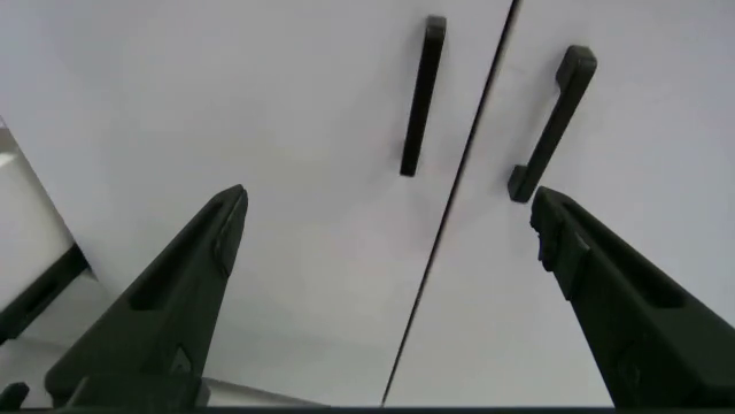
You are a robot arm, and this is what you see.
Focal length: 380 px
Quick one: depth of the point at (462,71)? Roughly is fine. That's 9 in.
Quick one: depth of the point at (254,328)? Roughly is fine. That's 19 in.
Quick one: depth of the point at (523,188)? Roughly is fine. That's 10 in.
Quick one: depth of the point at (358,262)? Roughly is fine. That's 14 in.
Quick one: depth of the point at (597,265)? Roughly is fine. That's 4 in.
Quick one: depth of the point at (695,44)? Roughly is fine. That's 8 in.
